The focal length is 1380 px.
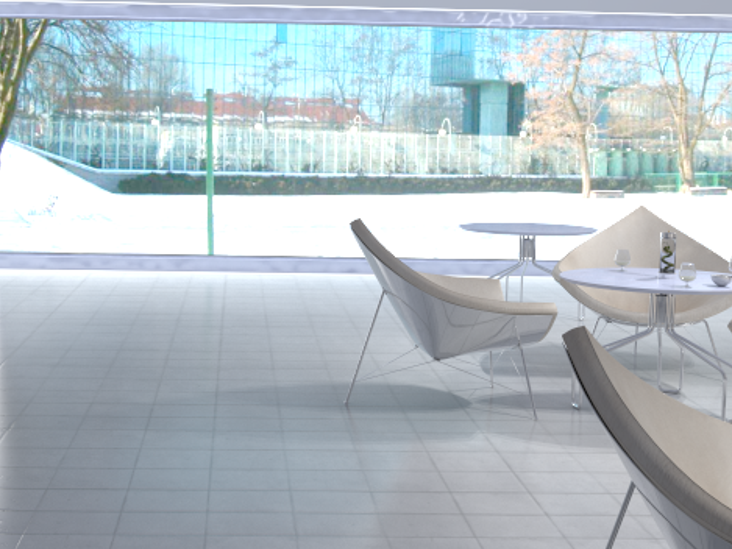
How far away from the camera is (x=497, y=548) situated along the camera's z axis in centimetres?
379

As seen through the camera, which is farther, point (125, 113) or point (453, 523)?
point (125, 113)

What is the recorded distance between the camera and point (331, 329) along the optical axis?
767 centimetres

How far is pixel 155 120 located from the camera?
11.9 meters

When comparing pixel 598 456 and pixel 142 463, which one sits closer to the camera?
pixel 142 463

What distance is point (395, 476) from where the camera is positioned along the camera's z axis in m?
4.52

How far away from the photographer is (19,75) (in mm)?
11778

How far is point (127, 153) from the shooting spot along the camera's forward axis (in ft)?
39.2

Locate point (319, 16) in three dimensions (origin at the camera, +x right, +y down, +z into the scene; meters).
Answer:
(-0.35, -1.94, 10.34)

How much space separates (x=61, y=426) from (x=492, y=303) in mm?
1678

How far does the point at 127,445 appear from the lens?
4832 mm

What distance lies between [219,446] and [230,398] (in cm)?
85

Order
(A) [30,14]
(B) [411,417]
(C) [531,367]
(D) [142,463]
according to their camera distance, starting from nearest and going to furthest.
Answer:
(D) [142,463] → (B) [411,417] → (C) [531,367] → (A) [30,14]

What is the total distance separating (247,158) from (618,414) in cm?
973

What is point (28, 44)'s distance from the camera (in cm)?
1176

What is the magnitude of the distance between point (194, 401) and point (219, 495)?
1420 millimetres

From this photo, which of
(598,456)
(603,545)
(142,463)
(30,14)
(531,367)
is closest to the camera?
(603,545)

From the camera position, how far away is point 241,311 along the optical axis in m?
8.33

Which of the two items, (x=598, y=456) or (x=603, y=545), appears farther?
(x=598, y=456)

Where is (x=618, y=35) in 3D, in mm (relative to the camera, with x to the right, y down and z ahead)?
(2209, -2100, 12220)

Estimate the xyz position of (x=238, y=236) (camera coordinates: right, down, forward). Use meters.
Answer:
(-1.13, -0.34, 12.11)

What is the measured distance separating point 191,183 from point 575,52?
3.55 meters

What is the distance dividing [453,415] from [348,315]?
9.21 feet
